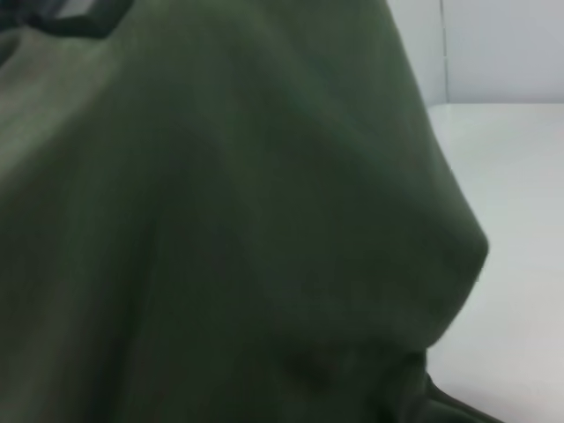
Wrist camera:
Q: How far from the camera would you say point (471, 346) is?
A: 34.5 centimetres
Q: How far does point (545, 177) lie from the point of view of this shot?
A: 62.0 centimetres
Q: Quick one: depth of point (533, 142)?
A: 76.2 centimetres
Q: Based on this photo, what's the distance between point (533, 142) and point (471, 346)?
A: 51.1 centimetres
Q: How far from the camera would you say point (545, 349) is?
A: 33.0 centimetres
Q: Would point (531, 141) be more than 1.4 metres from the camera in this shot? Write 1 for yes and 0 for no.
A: 0
